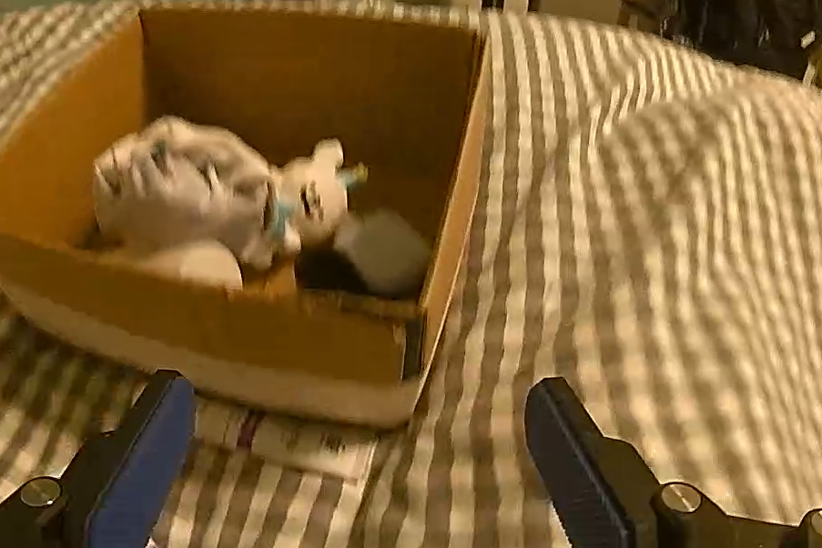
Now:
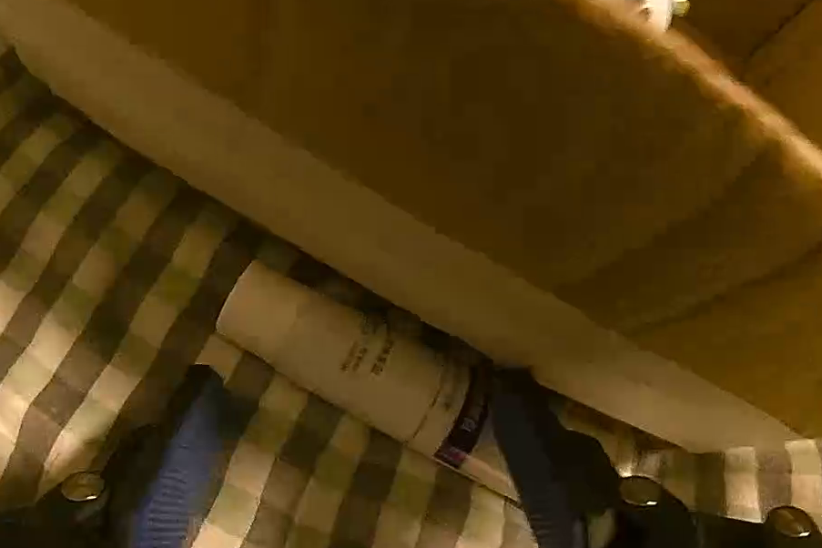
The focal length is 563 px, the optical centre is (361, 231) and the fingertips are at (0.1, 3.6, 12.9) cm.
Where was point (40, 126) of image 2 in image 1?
[45, 352]
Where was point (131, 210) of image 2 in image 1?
[94, 382]
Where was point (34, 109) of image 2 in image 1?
[39, 343]
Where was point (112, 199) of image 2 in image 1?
[83, 379]
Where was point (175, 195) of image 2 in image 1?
[113, 370]
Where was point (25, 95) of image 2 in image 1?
[31, 335]
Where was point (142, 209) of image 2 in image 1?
[99, 381]
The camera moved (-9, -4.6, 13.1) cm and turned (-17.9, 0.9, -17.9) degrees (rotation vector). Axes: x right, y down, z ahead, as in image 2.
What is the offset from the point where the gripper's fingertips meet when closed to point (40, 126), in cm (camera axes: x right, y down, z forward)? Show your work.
Same point in image 1: (45, 352)
Lens distortion: too large to triangulate
Depth by eye ≈ 13.5 cm
Right of the camera ≈ -8.9 cm
Down from the camera ≈ -2.9 cm
Offset = (right, down, depth) − fingertips = (-8.9, -2.9, 13.5) − (0.1, 3.6, 12.9) = (-9.0, -6.5, 0.6) cm
Is that point where the fingertips would close? no
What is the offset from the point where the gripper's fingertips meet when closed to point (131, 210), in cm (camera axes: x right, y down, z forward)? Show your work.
Same point in image 1: (94, 382)
Lens distortion: too large to triangulate
Depth by eye ≈ 13.5 cm
Right of the camera ≈ -5.9 cm
Down from the camera ≈ -0.5 cm
Offset = (right, down, depth) − fingertips = (-5.9, -0.5, 13.5) − (0.1, 3.6, 12.9) = (-6.0, -4.1, 0.6) cm
Is that point where the fingertips would close? no
